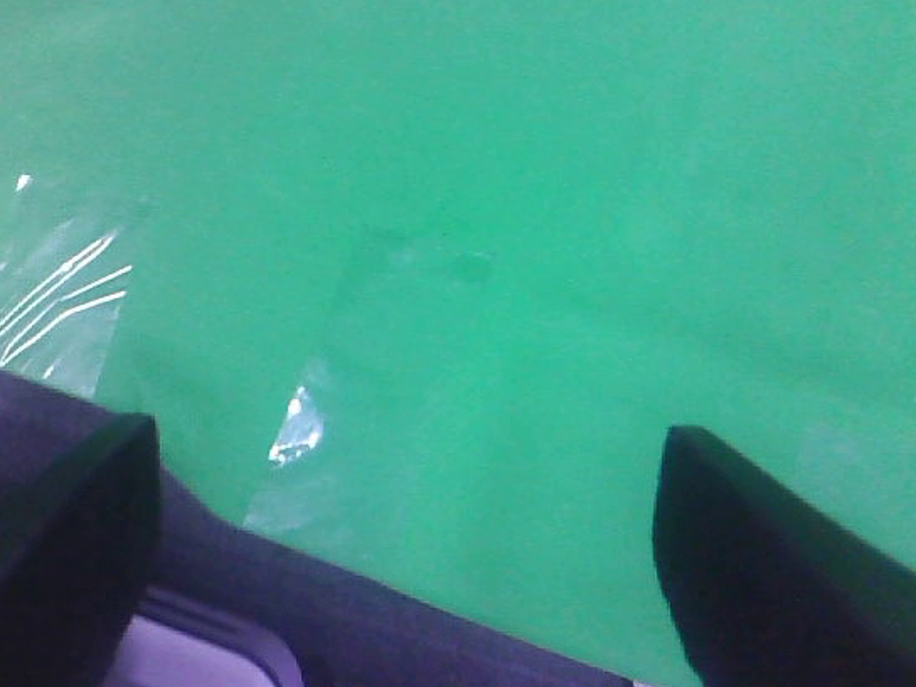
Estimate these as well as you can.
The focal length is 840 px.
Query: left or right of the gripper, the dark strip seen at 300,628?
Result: left
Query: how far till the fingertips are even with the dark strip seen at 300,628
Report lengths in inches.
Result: ~6.1 inches
